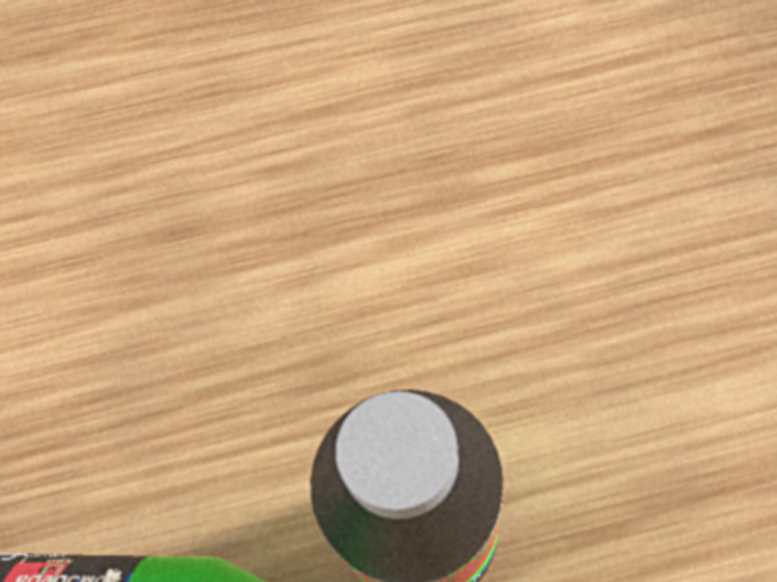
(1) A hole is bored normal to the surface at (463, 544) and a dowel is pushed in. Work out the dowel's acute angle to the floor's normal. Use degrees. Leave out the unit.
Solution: 61
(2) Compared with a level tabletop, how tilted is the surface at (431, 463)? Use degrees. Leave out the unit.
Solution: 0
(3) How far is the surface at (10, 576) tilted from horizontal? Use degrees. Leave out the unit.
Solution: 45
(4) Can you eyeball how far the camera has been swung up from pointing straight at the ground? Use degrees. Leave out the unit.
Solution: 23
